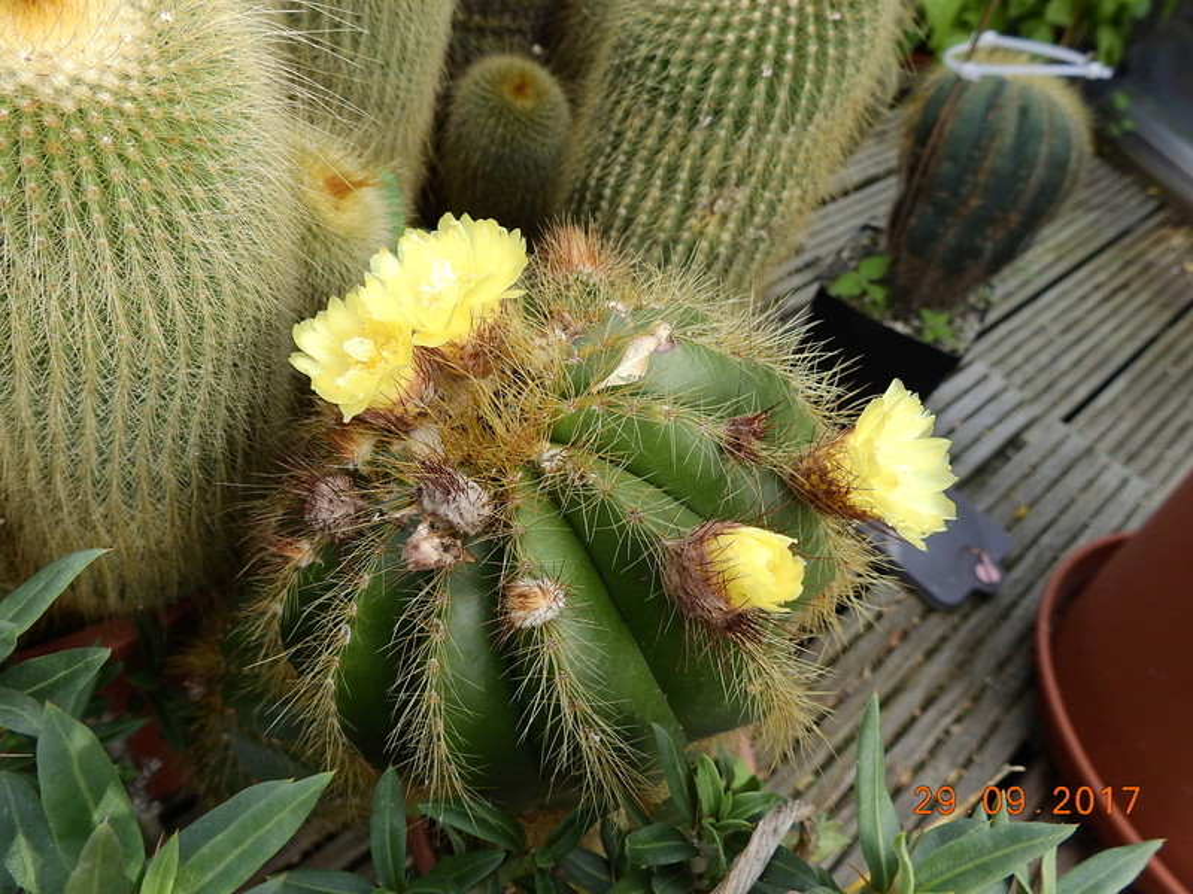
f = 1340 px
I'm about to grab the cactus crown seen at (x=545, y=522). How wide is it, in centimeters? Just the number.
22.9
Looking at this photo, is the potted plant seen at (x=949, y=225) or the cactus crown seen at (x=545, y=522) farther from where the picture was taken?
potted plant
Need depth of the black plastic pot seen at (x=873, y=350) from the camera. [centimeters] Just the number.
79.1
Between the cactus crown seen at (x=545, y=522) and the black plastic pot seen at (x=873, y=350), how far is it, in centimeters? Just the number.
42.5
